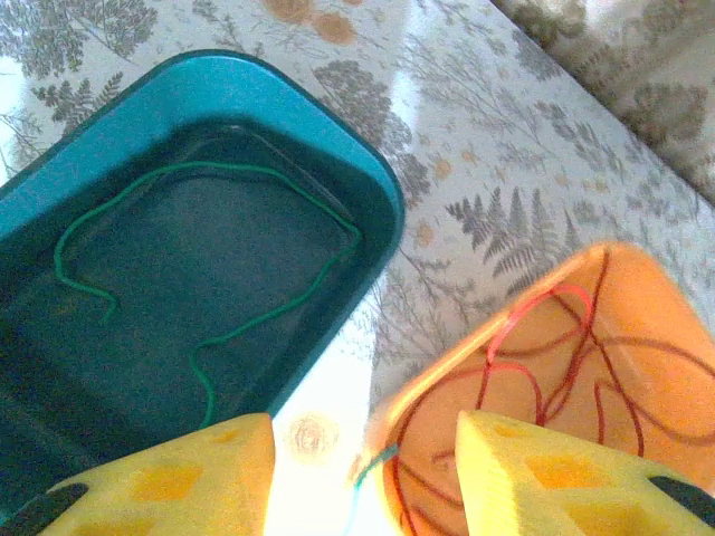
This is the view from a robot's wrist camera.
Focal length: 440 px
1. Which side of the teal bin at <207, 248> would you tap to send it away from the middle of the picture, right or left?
right
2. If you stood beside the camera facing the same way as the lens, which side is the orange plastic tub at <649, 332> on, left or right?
right
